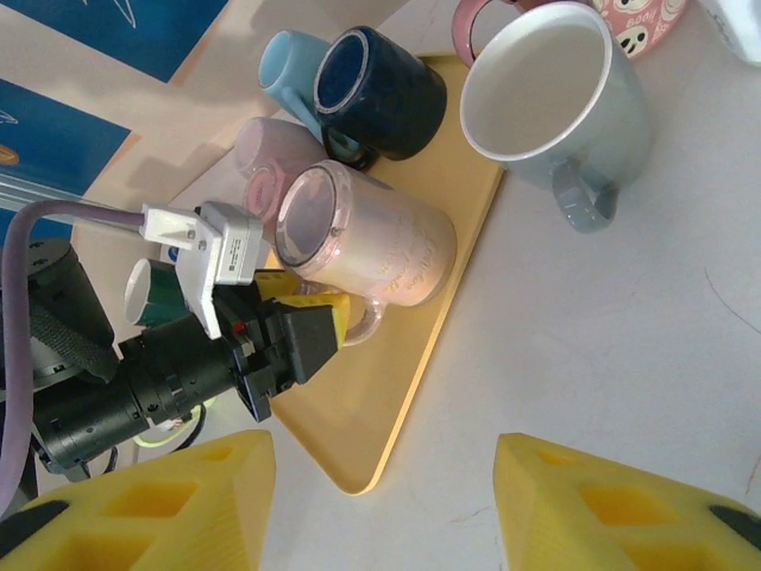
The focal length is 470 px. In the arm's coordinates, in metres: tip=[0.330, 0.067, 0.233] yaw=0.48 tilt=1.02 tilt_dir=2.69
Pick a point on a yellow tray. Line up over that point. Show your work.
Yellow tray: pixel (347, 413)
Where the gripper would land: (675, 436)
Error right in the image ≈ -0.258 m
Error up in the image ≈ 0.014 m
Image right, in the arm's axes = (cos(yaw), sin(yaw)) = (cos(0.48), sin(0.48)) = (0.887, 0.462)
Image up, in the arm's axes = (-sin(yaw), cos(yaw)) = (-0.462, 0.887)
Move = error right × image right + error up × image up = -0.258 × (0.887, 0.462) + 0.014 × (-0.462, 0.887) = (-0.235, -0.107) m
New position = tip + move = (0.330, 0.067) + (-0.235, -0.107) = (0.095, -0.040) m
Distance to move = √((-0.235)² + (-0.107)²) = 0.258 m
Lined up before the move (within 0.02 m)? 0.258 ≥ 0.02, so no
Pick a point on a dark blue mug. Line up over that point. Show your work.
Dark blue mug: pixel (378, 95)
Where the gripper would land: (675, 436)
Error right in the image ≈ -0.151 m
Error up in the image ≈ 0.252 m
Image right, in the arm's axes = (cos(yaw), sin(yaw)) = (cos(0.48), sin(0.48)) = (0.887, 0.462)
Image up, in the arm's axes = (-sin(yaw), cos(yaw)) = (-0.462, 0.887)
Move = error right × image right + error up × image up = -0.151 × (0.887, 0.462) + 0.252 × (-0.462, 0.887) = (-0.250, 0.154) m
New position = tip + move = (0.330, 0.067) + (-0.250, 0.154) = (0.080, 0.221) m
Distance to move = √((-0.250)² + 0.154²) = 0.294 m
Lined up before the move (within 0.02 m)? 0.294 ≥ 0.02, so no
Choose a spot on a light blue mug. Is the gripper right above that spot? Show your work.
Light blue mug: pixel (291, 56)
Where the gripper would land: (675, 436)
Error right in the image ≈ -0.225 m
Error up in the image ≈ 0.315 m
Image right, in the arm's axes = (cos(yaw), sin(yaw)) = (cos(0.48), sin(0.48)) = (0.887, 0.462)
Image up, in the arm's axes = (-sin(yaw), cos(yaw)) = (-0.462, 0.887)
Move = error right × image right + error up × image up = -0.225 × (0.887, 0.462) + 0.315 × (-0.462, 0.887) = (-0.345, 0.175) m
New position = tip + move = (0.330, 0.067) + (-0.345, 0.175) = (-0.015, 0.242) m
Distance to move = √((-0.345)² + 0.175²) = 0.387 m
Lined up (within 0.02 m)? 0.387 ≥ 0.02, so no
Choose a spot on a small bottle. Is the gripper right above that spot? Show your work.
Small bottle: pixel (735, 18)
Where the gripper would land: (675, 436)
Error right in the image ≈ 0.065 m
Error up in the image ≈ 0.183 m
Image right, in the arm's axes = (cos(yaw), sin(yaw)) = (cos(0.48), sin(0.48)) = (0.887, 0.462)
Image up, in the arm's axes = (-sin(yaw), cos(yaw)) = (-0.462, 0.887)
Move = error right × image right + error up × image up = 0.065 × (0.887, 0.462) + 0.183 × (-0.462, 0.887) = (-0.027, 0.192) m
New position = tip + move = (0.330, 0.067) + (-0.027, 0.192) = (0.303, 0.259) m
Distance to move = √((-0.027)² + 0.192²) = 0.194 m
Lined up (within 0.02 m)? 0.194 ≥ 0.02, so no
